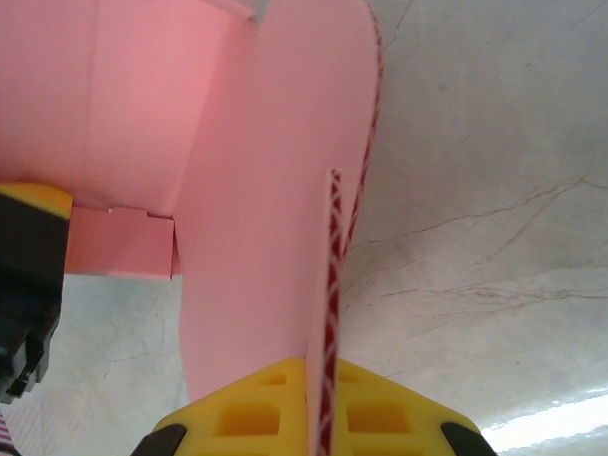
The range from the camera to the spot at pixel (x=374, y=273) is 17.0 cm.
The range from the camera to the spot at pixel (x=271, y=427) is 7.0 cm.
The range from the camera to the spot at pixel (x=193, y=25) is 15.3 cm.
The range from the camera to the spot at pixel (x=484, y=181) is 13.9 cm.
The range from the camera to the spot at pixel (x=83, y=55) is 15.4 cm.
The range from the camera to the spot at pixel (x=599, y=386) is 12.6 cm.
